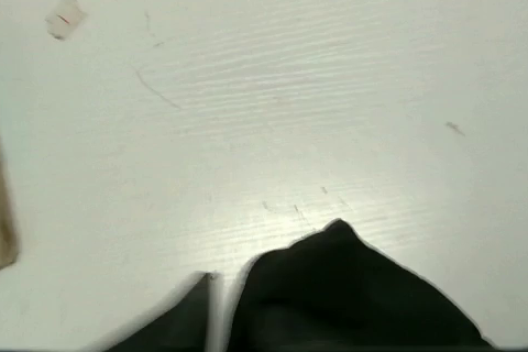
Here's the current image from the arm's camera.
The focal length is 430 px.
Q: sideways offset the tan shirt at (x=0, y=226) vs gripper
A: 5.9 inches to the left
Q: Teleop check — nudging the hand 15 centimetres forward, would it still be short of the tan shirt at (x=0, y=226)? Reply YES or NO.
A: NO
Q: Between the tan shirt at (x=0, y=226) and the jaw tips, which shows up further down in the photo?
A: the jaw tips
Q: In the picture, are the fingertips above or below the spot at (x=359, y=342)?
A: above
